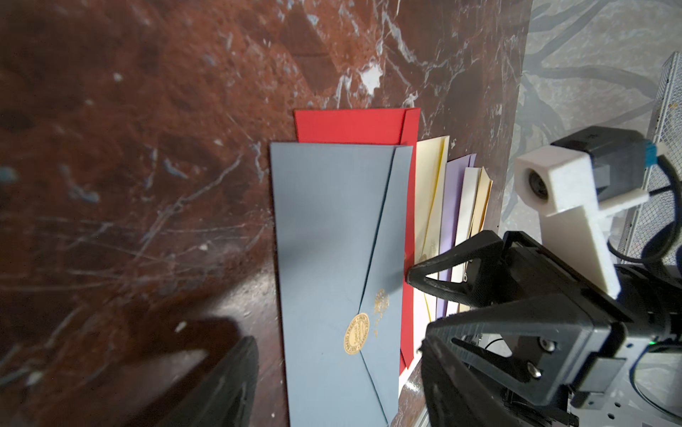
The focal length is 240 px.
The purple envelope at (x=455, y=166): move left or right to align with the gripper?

Left.

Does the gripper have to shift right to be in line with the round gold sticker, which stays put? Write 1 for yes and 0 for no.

1

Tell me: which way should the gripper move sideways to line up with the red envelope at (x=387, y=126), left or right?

Right.

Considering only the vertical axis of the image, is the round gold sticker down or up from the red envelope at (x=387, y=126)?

Down.

